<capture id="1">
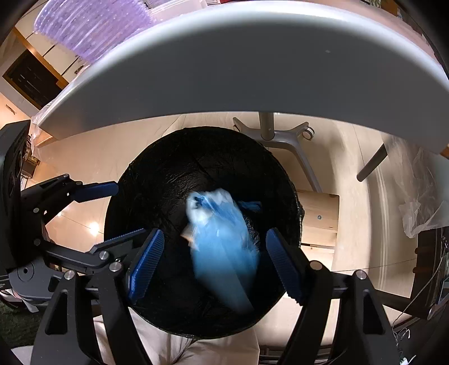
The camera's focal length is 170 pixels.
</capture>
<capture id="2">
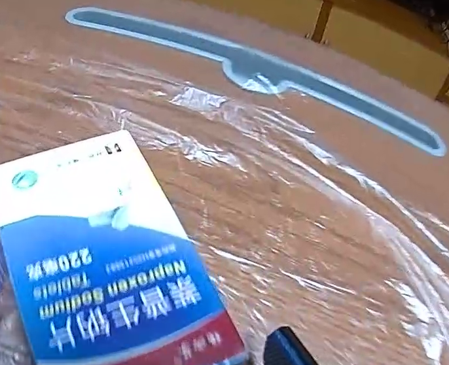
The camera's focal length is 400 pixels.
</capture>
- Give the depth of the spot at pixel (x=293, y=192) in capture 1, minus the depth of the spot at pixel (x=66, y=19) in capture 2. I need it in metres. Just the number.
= -0.118
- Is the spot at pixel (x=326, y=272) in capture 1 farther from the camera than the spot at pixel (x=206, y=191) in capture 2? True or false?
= False.
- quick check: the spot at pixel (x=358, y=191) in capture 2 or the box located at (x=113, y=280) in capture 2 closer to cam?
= box located at (x=113, y=280) in capture 2
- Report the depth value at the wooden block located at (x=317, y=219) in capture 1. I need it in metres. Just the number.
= 0.351
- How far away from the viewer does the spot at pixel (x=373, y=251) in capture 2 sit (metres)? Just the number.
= 0.176
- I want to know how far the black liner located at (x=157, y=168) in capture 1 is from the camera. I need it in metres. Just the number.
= 0.197
